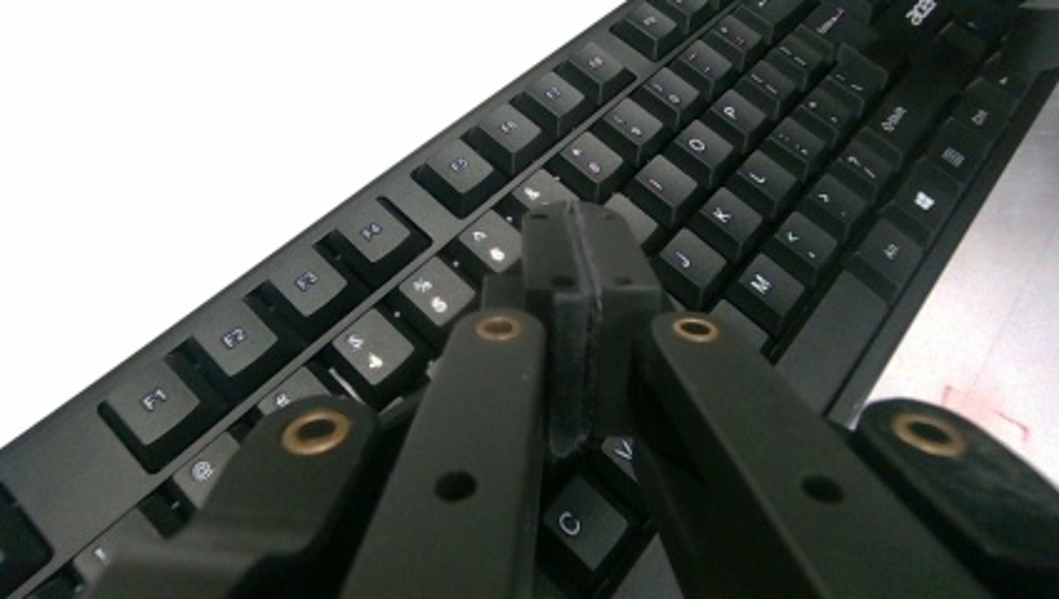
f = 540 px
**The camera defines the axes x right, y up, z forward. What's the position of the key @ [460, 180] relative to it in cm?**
(-1.7, 3.0, 13.7)

